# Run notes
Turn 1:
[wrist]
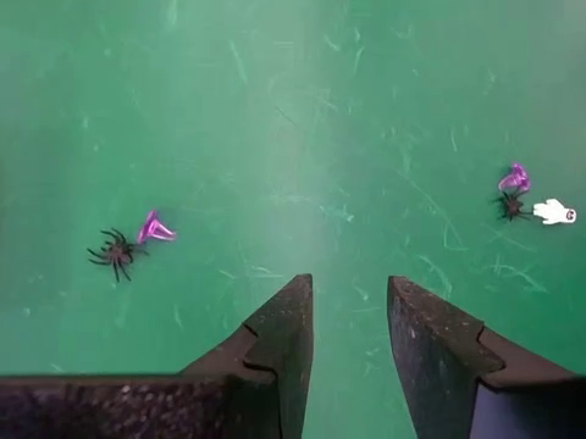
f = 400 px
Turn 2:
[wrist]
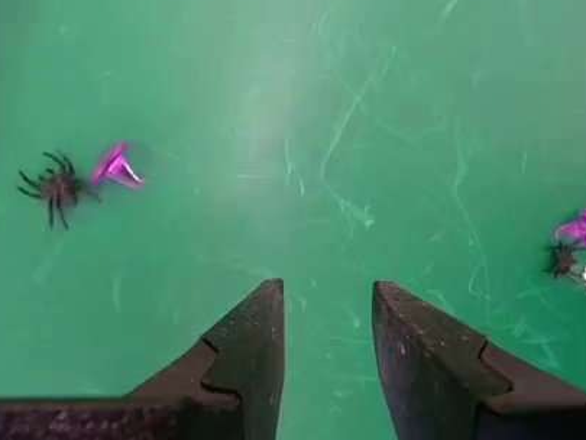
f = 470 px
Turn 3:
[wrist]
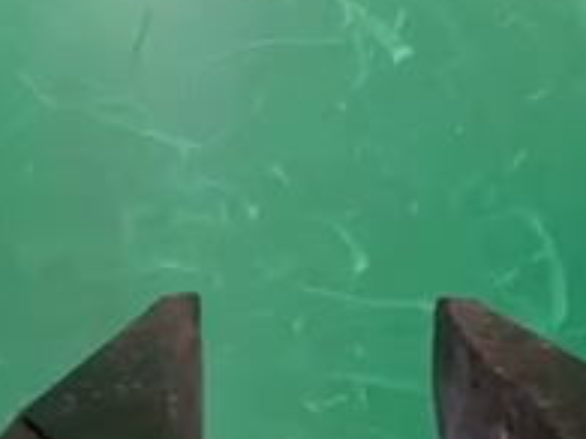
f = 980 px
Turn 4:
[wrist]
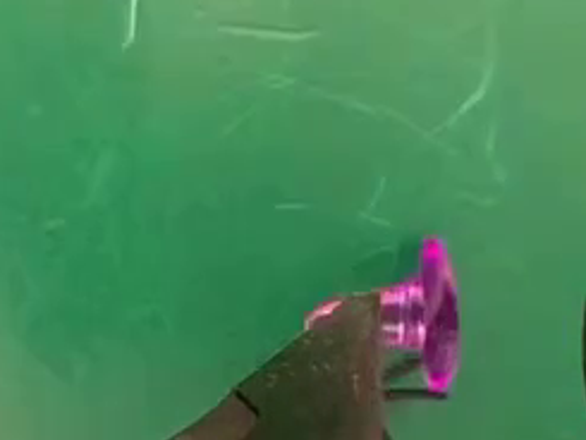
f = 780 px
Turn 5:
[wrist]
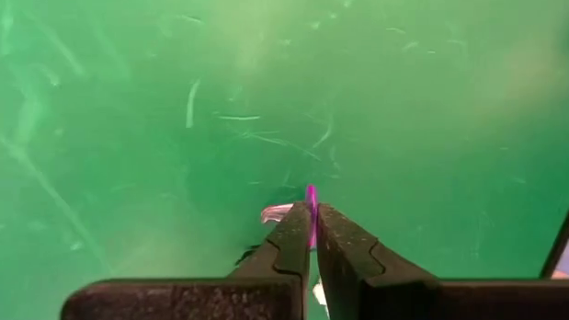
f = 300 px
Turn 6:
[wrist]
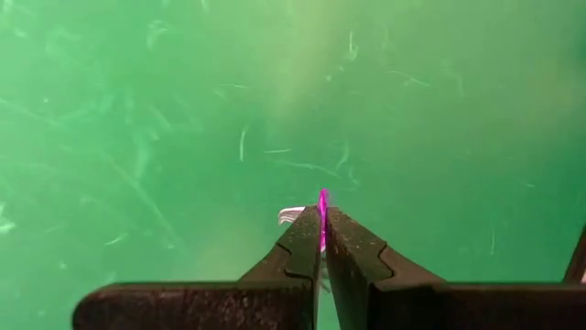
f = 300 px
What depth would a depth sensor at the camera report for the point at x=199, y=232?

Somewhere near 14.7 cm.

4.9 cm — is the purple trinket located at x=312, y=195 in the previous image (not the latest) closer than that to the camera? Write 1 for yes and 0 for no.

0

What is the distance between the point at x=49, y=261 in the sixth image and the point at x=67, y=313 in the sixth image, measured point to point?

Estimated: 2.8 cm.

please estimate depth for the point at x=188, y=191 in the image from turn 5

Somewhere near 10.7 cm.

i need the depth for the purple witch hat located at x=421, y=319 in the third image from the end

Roughly 11.6 cm from the viewpoint.

